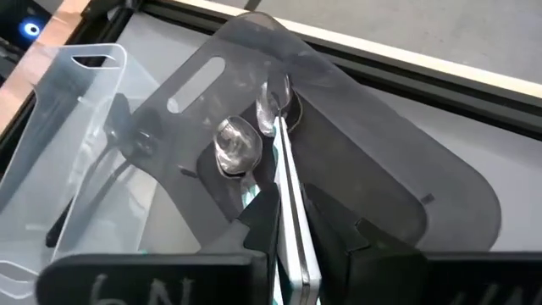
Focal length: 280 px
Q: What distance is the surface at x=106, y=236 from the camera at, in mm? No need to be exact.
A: 269 millimeters, roughly.
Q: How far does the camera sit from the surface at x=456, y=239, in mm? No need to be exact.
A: I'd estimate 175 millimeters.
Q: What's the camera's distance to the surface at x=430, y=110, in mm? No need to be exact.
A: About 209 millimeters from the camera.
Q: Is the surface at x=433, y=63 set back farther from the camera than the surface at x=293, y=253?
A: yes
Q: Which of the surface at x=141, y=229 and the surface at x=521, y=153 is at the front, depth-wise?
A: Closer: the surface at x=521, y=153
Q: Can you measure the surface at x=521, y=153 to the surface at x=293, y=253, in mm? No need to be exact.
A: About 200 millimeters, straight-line.
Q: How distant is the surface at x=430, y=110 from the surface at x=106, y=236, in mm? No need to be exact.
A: Close to 312 millimeters.
